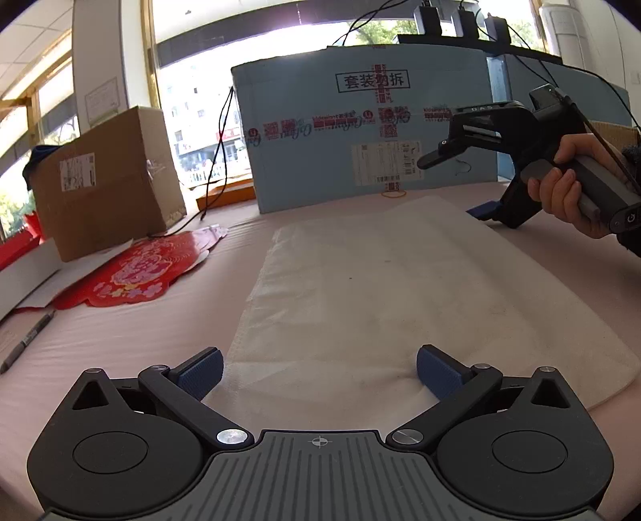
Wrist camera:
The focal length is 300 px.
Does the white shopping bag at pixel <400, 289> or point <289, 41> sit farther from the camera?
point <289, 41>
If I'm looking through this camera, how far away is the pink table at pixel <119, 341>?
21.7 cm
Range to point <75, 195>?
50.4 cm
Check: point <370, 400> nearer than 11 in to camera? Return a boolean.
true
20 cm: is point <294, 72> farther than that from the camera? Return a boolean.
true
